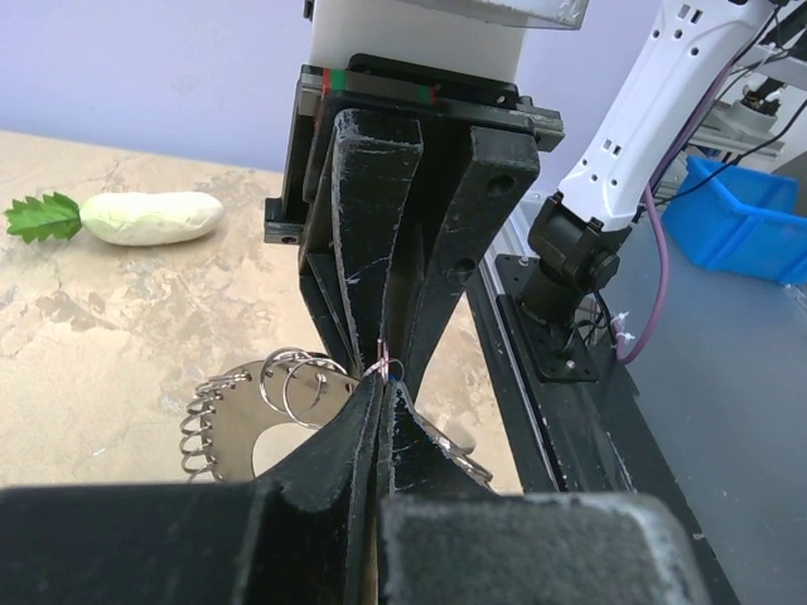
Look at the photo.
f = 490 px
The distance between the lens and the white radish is 46.5 centimetres.
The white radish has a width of 5.0 centimetres.
